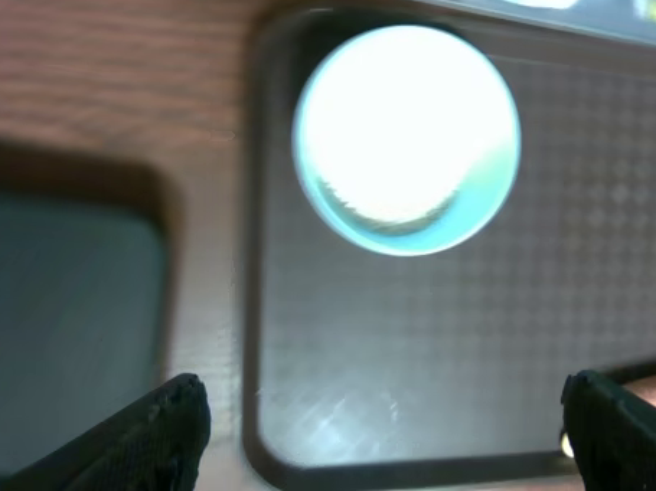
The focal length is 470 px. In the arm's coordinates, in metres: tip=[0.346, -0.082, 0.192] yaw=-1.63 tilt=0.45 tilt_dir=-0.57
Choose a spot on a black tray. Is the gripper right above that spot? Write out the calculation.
Black tray: at (627, 267)
Going straight down, the gripper lands at: (307, 266)
Error right in the picture ≈ 0.228 m
Error up in the picture ≈ -0.006 m
Picture right, in the arm's axes = (cos(yaw), sin(yaw)) = (cos(-1.63), sin(-1.63)) = (-0.059, -0.998)
Picture up, in the arm's axes = (-sin(yaw), cos(yaw)) = (0.998, -0.059)
Move = error right × picture right + error up × picture up = 0.228 × (-0.059, -0.998) + (-0.006) × (0.998, -0.059) = (-0.019, -0.227) m
Goal = tip + move = (0.346, -0.082) + (-0.019, -0.227) = (0.327, -0.309) m
Distance to move = √((-0.019)² + (-0.227)²) = 0.228 m
Lined up (within 0.02 m)? 0.228 ≥ 0.02, so no
